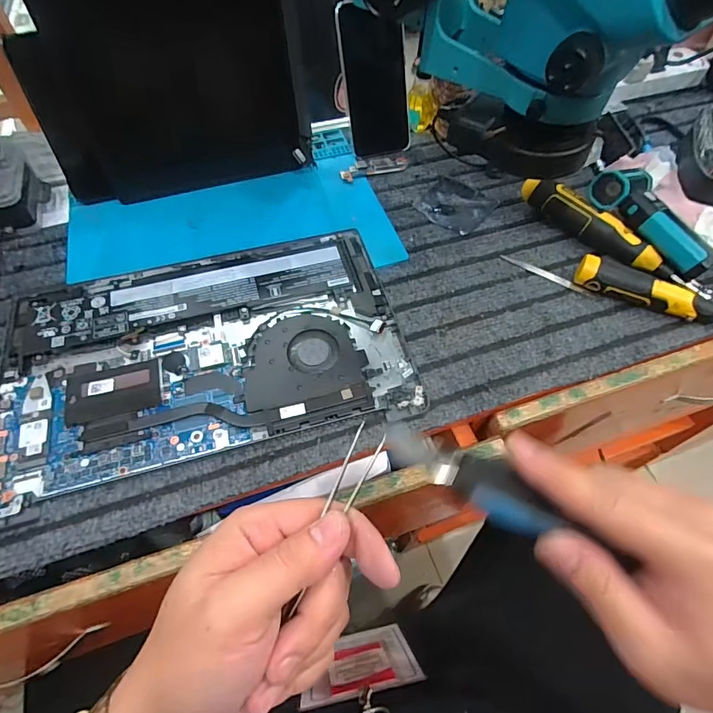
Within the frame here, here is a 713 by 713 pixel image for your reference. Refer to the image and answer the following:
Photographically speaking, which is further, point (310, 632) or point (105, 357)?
point (105, 357)

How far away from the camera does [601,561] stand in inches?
8.58

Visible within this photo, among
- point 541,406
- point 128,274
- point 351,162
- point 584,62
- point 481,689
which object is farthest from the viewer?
point 351,162

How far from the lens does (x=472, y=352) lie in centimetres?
42.2

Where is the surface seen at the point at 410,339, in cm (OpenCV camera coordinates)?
(5.3, -1.7, 43.1)

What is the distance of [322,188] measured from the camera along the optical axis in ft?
1.758

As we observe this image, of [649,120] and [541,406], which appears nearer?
[541,406]

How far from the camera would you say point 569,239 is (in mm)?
500

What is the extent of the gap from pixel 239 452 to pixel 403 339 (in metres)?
0.177

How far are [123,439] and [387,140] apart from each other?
1.533 feet

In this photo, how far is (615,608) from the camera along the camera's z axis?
21.3 centimetres

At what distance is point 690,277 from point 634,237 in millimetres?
70

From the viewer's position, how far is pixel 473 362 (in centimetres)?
41.7

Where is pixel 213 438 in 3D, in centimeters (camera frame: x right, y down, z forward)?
(-11.8, 6.7, 37.1)

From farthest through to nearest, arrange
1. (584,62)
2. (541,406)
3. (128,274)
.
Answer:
(128,274) → (541,406) → (584,62)

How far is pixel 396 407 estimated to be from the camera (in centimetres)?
38.8

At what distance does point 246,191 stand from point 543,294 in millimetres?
365

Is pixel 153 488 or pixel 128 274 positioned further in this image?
pixel 128 274

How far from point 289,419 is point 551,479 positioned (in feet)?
0.704

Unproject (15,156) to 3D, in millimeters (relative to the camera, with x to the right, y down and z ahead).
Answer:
(-373, -220, 483)

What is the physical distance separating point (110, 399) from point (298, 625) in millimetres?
269

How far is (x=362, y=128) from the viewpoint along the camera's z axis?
1.833 ft

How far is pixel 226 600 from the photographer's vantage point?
0.192 m
